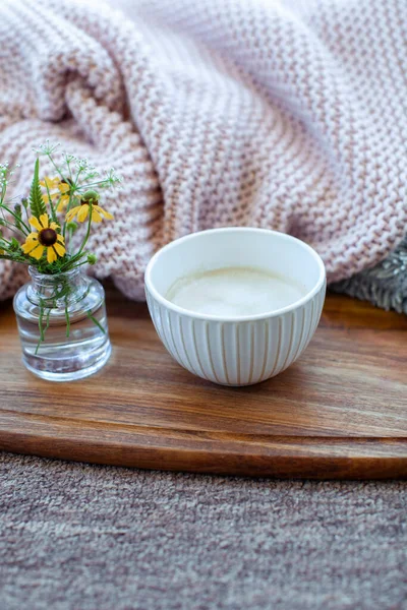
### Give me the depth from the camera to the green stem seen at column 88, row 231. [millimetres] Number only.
634

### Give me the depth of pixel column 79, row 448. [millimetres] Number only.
616

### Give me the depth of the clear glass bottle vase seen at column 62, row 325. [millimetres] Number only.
656

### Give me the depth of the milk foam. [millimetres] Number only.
663

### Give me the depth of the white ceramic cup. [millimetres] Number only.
602

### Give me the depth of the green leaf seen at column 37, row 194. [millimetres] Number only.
620

